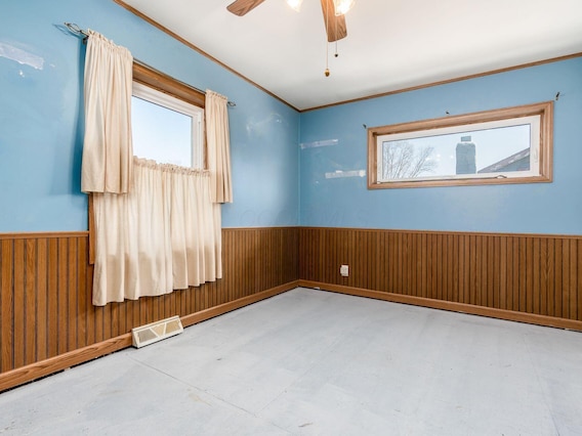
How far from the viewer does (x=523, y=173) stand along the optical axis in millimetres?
2808

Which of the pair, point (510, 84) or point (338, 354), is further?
point (510, 84)

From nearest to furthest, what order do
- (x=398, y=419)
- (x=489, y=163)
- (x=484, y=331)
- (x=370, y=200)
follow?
(x=398, y=419), (x=484, y=331), (x=489, y=163), (x=370, y=200)

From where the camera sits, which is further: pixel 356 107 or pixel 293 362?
pixel 356 107

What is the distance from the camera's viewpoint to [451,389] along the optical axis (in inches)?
64.9

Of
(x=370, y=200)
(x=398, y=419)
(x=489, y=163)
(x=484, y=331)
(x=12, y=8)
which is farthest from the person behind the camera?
(x=370, y=200)

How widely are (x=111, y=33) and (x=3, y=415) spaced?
95.8 inches

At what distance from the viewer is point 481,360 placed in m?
1.98

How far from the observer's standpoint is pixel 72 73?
77.9 inches

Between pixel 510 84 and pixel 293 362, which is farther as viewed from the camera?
pixel 510 84

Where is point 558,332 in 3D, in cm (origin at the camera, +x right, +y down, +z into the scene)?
(242, 103, 248)

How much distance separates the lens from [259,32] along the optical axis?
2475mm

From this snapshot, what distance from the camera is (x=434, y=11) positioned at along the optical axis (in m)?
2.13

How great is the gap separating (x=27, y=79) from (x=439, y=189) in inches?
142

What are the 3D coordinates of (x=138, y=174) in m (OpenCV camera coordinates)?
(-1.19, -0.34, 2.31)

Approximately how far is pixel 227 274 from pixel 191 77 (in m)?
2.00

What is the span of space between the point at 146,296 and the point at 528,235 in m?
3.57

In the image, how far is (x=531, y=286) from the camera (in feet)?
8.92

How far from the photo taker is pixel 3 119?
5.64 ft

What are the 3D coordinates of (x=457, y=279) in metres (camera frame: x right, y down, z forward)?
(1.84, 0.68, 3.08)

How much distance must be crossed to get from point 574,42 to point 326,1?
2363mm

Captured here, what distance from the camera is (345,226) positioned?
3862mm

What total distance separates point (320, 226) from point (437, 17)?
2.63 meters
